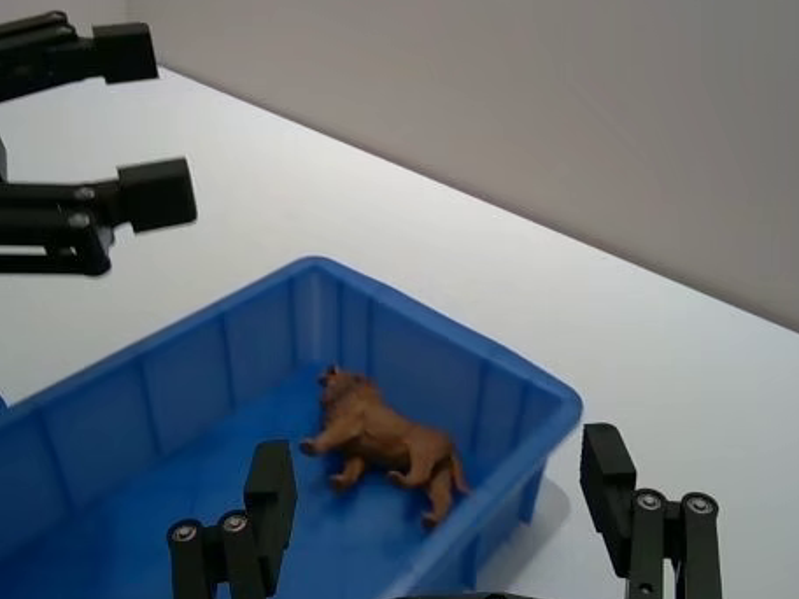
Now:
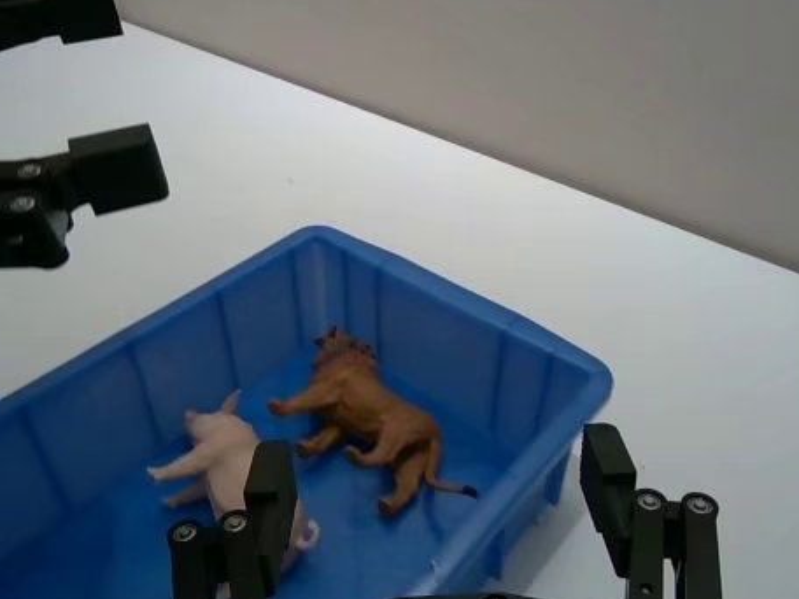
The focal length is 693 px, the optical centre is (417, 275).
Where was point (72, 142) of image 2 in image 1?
[122, 171]
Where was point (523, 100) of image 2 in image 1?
[513, 147]
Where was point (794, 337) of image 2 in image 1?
[760, 377]
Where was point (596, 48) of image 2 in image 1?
[582, 101]
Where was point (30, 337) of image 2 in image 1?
[40, 351]
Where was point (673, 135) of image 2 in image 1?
[652, 185]
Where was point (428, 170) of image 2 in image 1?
[422, 209]
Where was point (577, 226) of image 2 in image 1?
[561, 267]
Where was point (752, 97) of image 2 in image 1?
[724, 152]
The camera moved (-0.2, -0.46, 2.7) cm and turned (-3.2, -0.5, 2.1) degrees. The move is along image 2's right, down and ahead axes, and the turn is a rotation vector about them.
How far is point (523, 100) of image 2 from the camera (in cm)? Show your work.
Same point in image 1: (513, 147)
Lens distortion: small
With the camera's turn undone = (513, 147) rotated by (3.2, 0.5, -2.1) degrees = (515, 103)
Shift in x = 515 - 523 = -8 px, too small to triangulate
Depth ≈ 53.2 cm
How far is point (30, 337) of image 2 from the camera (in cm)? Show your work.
Same point in image 1: (40, 351)
Lens distortion: small
With the camera's turn undone = (40, 351) rotated by (3.2, 0.5, -2.1) degrees = (52, 325)
Shift in x = 52 - 30 = 22 px
Pixels from centre = 52 - 417 = -365 px
Depth = (focal length · move right - pixels from centre · move ahead) / shift = (693 · (-0.2) - (-365) · 2.7) / 22 = (-138.6 - (-985.5)) / 22 = 846.9 / 22 = 38.5 cm
